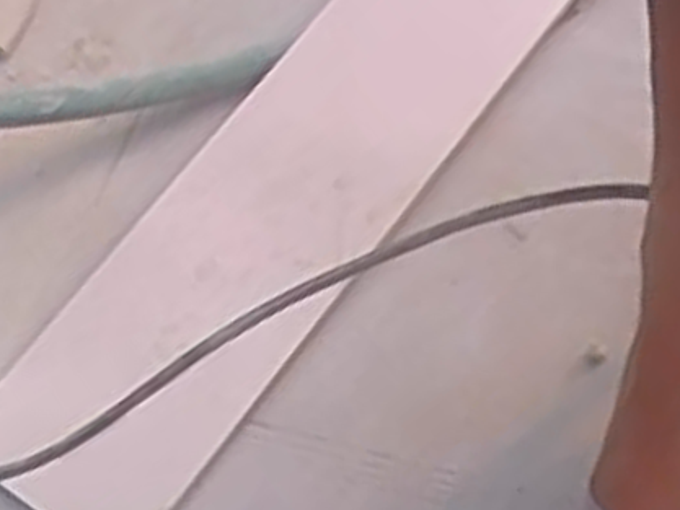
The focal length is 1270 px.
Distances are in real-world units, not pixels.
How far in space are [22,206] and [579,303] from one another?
30.3 cm

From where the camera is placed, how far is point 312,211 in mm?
682

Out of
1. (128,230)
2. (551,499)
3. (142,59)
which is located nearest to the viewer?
(551,499)

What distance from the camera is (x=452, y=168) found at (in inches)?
27.78

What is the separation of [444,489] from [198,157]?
0.754ft

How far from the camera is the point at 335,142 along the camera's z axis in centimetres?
69.7

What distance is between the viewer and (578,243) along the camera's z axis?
662mm

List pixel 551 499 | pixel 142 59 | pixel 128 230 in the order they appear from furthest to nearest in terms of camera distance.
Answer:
pixel 142 59 > pixel 128 230 > pixel 551 499

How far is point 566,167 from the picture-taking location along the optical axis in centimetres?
73.3

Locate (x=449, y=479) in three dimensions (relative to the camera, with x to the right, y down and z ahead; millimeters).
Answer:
(53, 108, 606)

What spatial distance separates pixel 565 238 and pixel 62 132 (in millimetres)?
277

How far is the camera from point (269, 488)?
0.61 metres

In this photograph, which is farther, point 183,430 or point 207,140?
point 207,140

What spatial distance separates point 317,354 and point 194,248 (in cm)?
8.8

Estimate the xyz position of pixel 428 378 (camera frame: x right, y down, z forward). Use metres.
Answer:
(0.044, 0.062, 0.637)

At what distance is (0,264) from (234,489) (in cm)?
17.9

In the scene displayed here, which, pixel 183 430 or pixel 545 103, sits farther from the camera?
pixel 545 103

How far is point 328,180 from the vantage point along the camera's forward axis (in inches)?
27.27

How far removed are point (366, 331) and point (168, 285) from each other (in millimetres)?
105

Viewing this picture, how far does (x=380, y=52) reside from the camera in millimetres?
733

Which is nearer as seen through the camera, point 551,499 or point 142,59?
point 551,499

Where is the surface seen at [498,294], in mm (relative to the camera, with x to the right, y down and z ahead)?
(82, 20, 658)

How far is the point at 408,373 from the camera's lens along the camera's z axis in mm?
640
